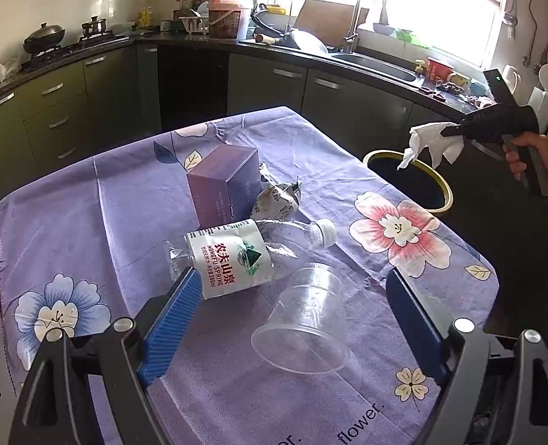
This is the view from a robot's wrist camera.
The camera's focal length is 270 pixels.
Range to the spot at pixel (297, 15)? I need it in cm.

about 120.9cm

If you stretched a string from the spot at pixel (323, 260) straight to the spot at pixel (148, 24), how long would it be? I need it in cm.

about 237.1cm

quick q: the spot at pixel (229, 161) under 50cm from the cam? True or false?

true

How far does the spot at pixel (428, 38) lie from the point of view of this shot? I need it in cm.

about 97.3cm

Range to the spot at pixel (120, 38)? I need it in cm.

about 125.6cm

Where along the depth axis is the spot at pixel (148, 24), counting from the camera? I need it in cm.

about 158.6cm

